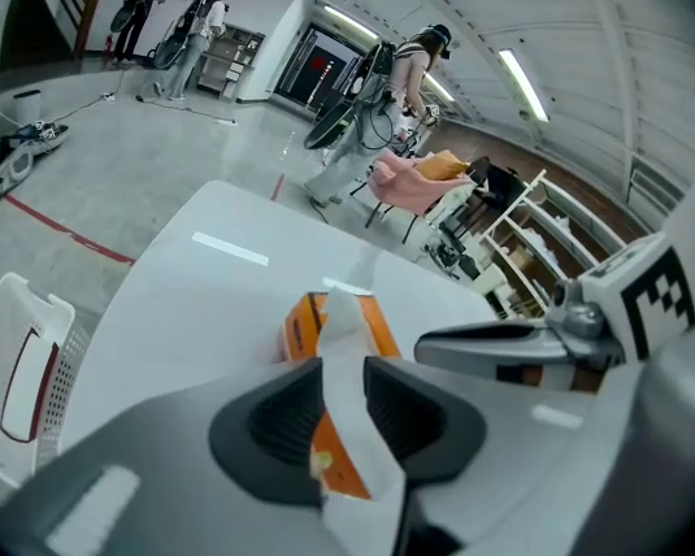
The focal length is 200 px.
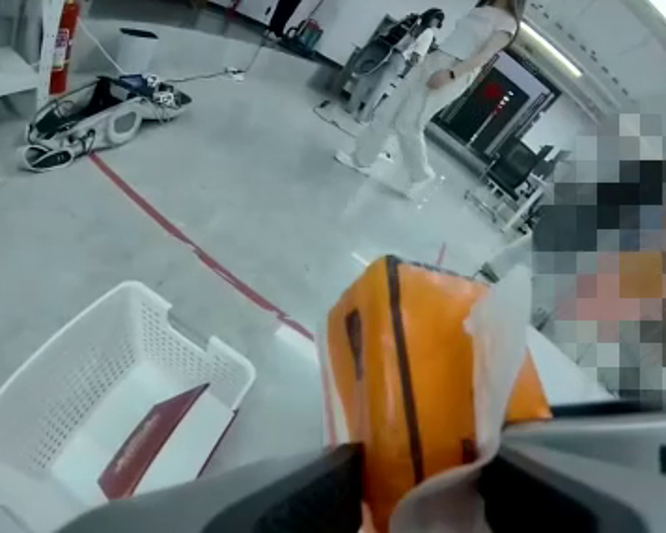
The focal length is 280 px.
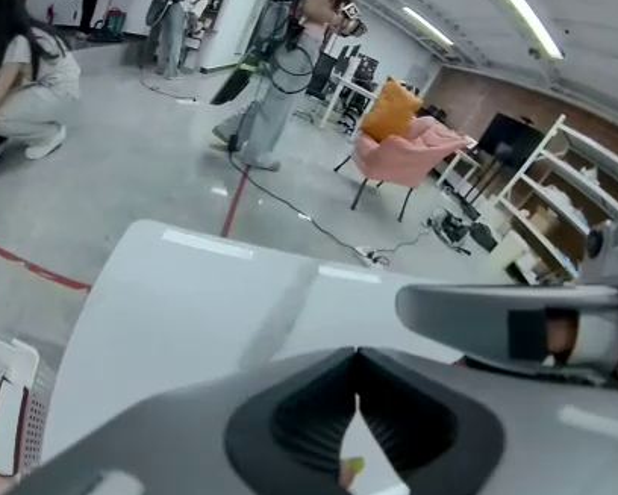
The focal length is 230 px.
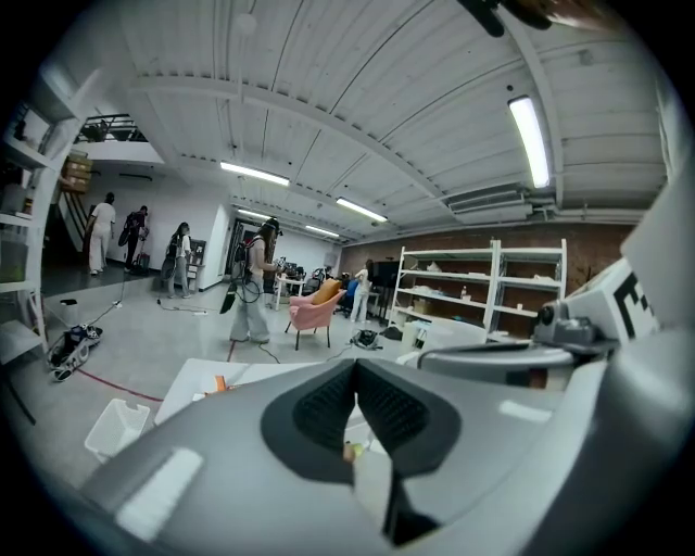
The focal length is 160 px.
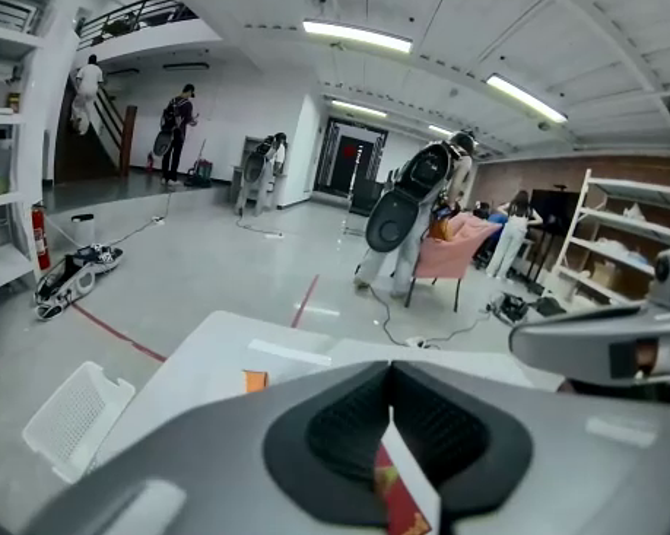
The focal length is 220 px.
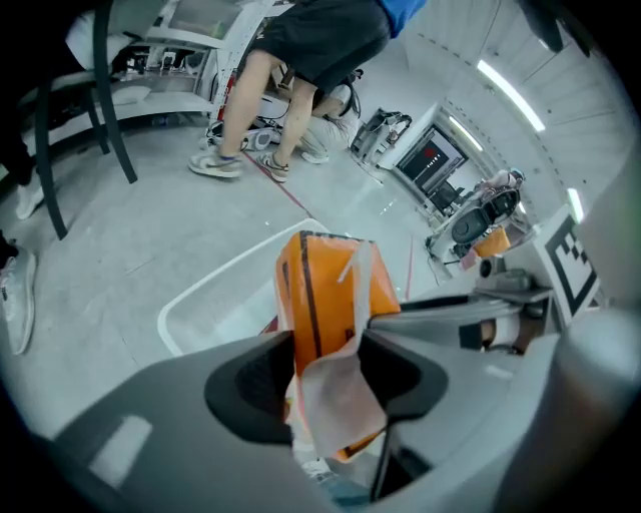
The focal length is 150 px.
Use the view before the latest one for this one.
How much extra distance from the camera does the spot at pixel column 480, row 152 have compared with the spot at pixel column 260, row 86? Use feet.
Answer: ~3.4 ft
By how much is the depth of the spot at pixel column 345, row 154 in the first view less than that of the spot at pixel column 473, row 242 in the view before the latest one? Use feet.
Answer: 1.0 ft
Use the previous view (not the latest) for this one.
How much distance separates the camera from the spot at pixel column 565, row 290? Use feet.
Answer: ~6.5 ft
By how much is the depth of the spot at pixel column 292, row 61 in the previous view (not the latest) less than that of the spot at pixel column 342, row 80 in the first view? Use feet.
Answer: 3.1 ft
